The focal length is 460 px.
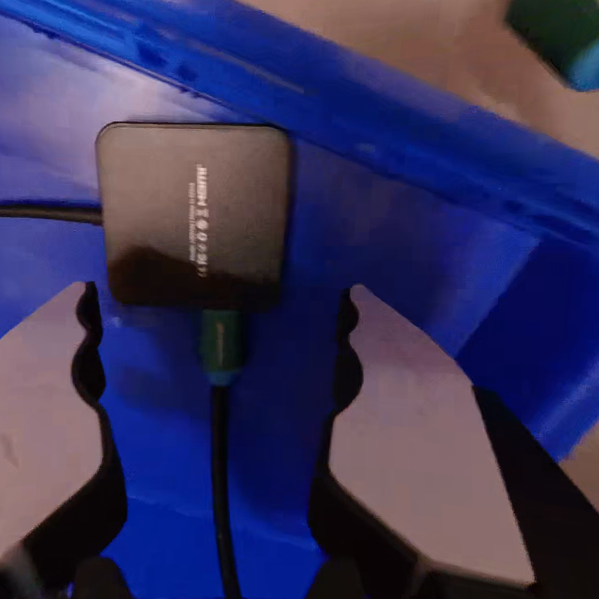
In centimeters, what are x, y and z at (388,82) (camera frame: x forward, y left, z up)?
(6.4, -1.0, 2.7)

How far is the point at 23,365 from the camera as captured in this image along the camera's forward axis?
8.4 cm

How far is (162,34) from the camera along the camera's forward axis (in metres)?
0.06

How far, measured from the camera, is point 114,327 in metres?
0.18

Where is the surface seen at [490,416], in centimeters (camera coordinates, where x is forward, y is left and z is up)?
(8.8, -3.2, -2.2)

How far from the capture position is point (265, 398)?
7.80 inches

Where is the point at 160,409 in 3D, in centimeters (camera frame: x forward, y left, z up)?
(19.6, 6.4, -5.0)

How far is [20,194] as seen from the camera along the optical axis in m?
0.15

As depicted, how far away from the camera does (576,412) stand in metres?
0.15

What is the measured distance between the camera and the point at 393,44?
15.2cm

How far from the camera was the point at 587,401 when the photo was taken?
15.0 centimetres

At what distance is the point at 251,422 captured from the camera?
20.2 cm
